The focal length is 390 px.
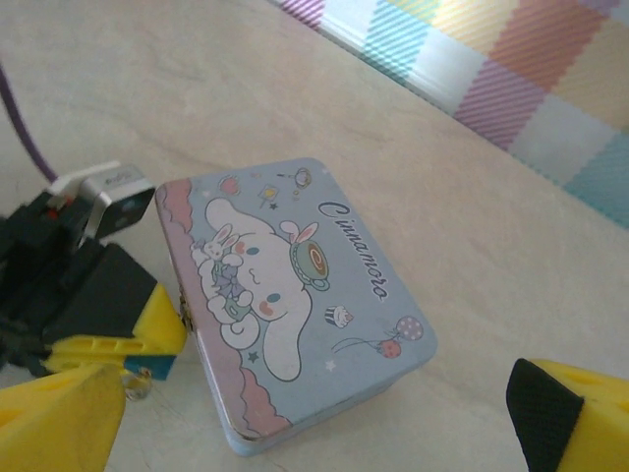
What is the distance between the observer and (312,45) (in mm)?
575

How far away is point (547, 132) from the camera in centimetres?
48.2

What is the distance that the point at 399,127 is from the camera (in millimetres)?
490

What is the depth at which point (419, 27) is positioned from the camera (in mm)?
519

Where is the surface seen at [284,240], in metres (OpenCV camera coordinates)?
(-0.016, 0.002, 0.251)

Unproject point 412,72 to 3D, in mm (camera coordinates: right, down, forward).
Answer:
(148, -239, 556)

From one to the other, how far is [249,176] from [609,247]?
0.418m

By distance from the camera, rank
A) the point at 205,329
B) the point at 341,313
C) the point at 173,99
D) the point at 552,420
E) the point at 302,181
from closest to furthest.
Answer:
the point at 552,420 → the point at 205,329 → the point at 341,313 → the point at 302,181 → the point at 173,99

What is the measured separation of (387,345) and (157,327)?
12.7 centimetres

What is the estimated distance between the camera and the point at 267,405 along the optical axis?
0.622 feet

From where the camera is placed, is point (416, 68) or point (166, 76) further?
point (416, 68)

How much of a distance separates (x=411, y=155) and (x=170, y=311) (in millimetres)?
342

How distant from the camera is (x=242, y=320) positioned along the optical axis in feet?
0.702

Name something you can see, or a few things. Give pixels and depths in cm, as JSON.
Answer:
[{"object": "tiny blue padlock", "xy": [157, 366], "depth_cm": 21.1}]

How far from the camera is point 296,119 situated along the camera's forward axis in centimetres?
45.8

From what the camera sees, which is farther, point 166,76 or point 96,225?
point 166,76

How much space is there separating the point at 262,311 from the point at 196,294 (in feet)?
0.127

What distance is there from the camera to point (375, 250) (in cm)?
26.2
